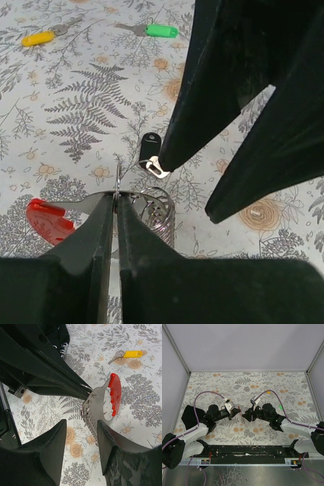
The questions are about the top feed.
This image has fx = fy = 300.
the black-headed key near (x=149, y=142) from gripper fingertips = 0.195 m
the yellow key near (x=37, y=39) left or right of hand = left
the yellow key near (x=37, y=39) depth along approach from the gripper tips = 0.335 m
